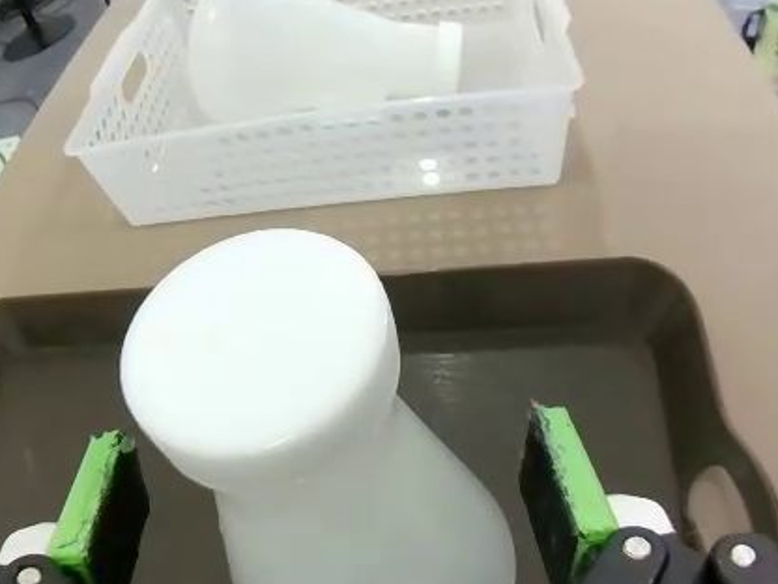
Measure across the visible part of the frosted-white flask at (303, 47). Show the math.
Physical size: about 16.5 cm
Edge pixels: (189, 47), (461, 47)
Size in the image = 461 - 189 = 272 px
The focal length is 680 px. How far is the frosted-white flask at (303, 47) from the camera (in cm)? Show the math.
Depth = focal length * physical size / size in the image = 680 * 16.5 / 272 = 41.2 cm
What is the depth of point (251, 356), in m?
0.113
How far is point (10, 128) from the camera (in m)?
2.311
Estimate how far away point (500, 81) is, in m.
0.441
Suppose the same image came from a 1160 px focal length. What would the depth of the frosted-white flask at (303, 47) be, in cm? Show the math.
Depth = focal length * physical size / size in the image = 1160 * 16.5 / 272 = 70.4 cm
